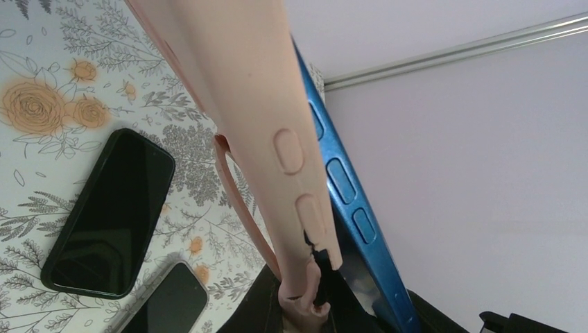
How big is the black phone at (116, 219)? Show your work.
Real size ≈ 15.1 cm
Endpoints: (79, 293), (155, 144)
Apparent size = √((155 - 79)² + (293 - 144)²) = 167 px
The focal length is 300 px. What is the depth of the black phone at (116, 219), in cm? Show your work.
Distance = focal length · real size / apparent size = 300 · 15.1 / 167 = 27.1 cm
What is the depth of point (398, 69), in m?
0.777
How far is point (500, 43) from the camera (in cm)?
67.8
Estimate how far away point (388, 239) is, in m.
0.773
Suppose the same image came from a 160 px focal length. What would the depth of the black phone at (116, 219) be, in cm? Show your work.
Distance = focal length · real size / apparent size = 160 · 15.1 / 167 = 14.5 cm
